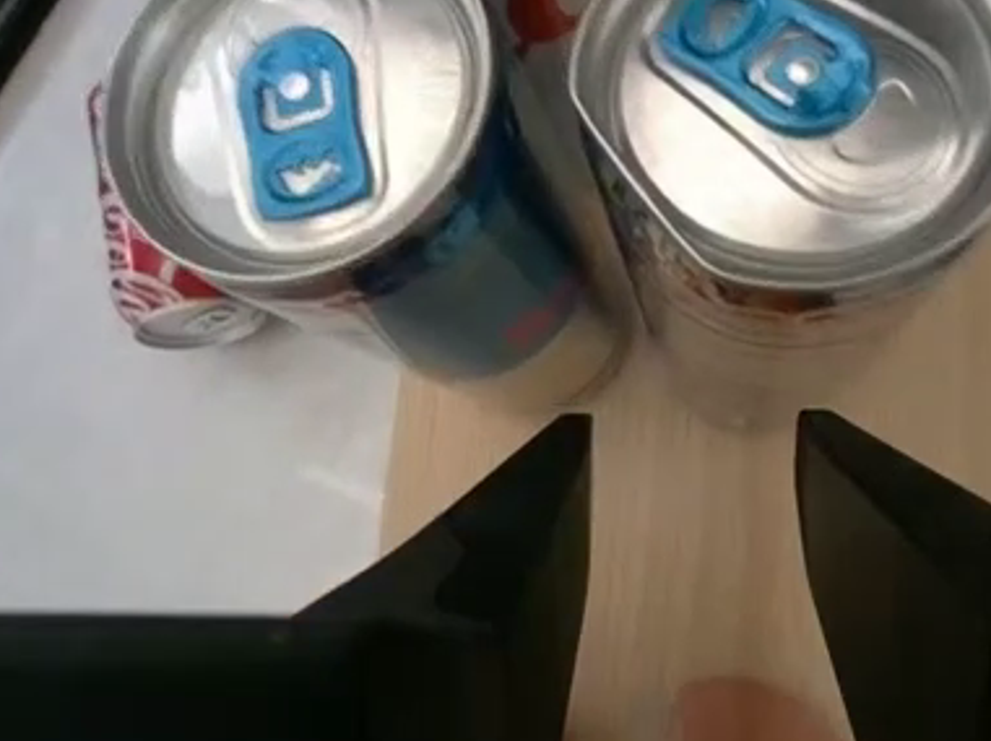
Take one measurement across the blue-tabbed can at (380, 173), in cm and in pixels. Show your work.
Real span ≈ 4.4 cm
Edges: (179, 257), (515, 118)
Span in the image = √((515 − 179)² + (257 − 118)²) = 364 px
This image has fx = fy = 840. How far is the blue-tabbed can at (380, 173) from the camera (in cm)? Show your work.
Depth = focal length × real span / span in the image = 840 × 4.4 / 364 = 10.2 cm
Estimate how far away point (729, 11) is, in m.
0.10
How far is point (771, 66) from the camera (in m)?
0.10
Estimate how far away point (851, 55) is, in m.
0.09
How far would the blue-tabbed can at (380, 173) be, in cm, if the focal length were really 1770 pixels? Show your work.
Depth = focal length × real span / span in the image = 1770 × 4.4 / 364 = 21.4 cm
